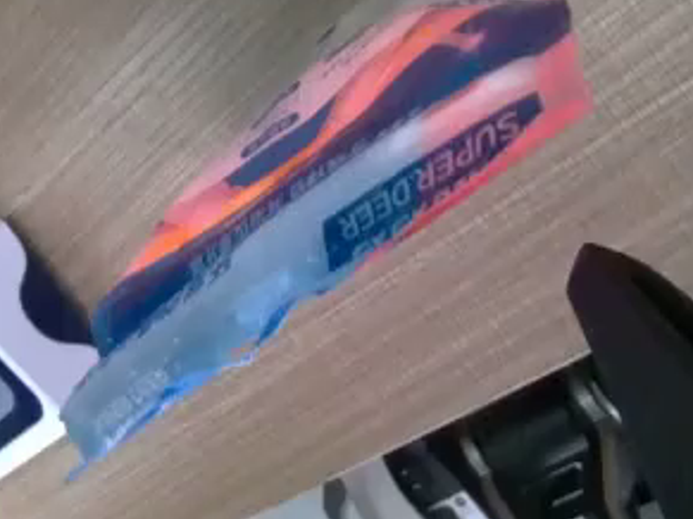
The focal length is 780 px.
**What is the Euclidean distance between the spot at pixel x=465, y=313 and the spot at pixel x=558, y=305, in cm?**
3.4

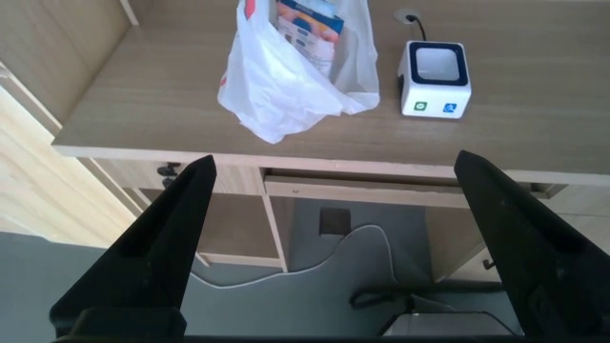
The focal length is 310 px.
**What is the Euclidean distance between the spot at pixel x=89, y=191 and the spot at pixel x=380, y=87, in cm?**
66.3

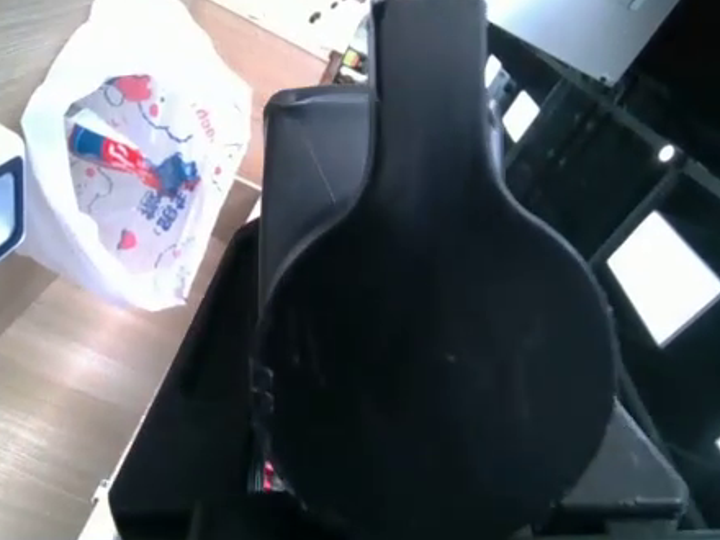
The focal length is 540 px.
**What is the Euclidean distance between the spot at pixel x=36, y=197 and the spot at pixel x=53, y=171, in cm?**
3.3

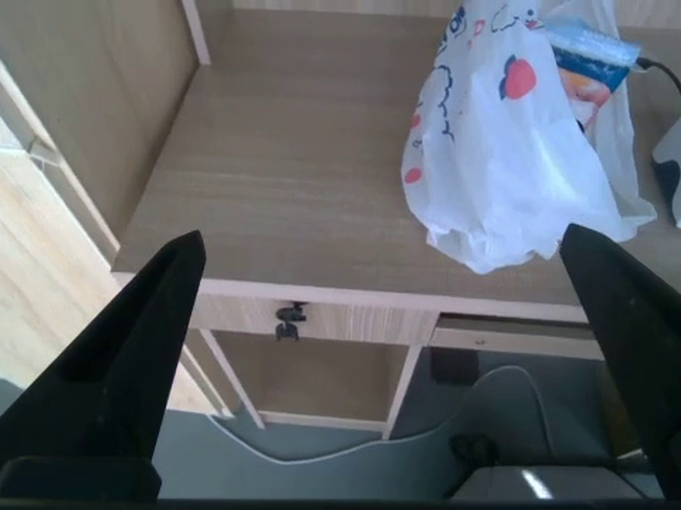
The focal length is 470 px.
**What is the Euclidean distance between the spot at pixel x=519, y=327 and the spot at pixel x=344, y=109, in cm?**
32.7

